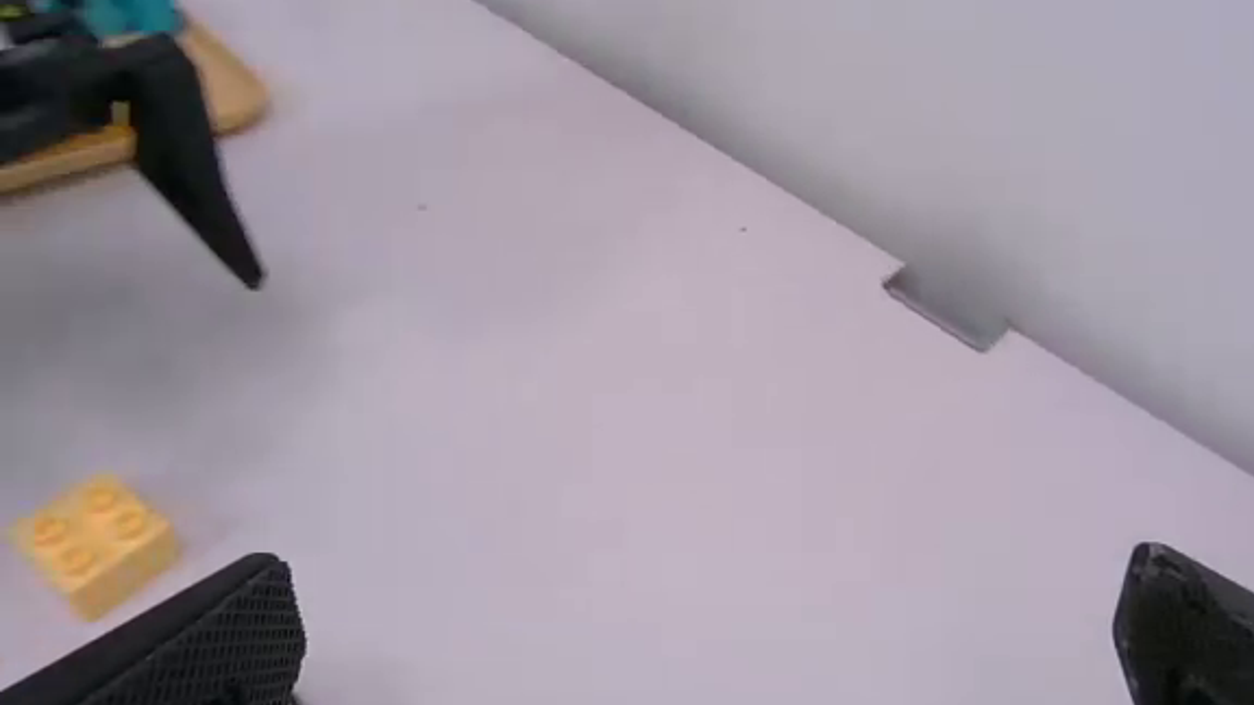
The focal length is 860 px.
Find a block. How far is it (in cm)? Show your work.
Position in the image: (99, 545)
Edge pixels: (65, 497), (136, 591)
Apparent size = √((136 - 65)² + (591 - 497)²) = 118 px
Real size ≈ 3.9 cm
Distance from the camera = focal length · real size / apparent size = 860 · 3.9 / 118 = 28.4 cm
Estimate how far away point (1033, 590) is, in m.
0.330
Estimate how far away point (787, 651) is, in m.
0.297
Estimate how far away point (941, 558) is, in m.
0.336
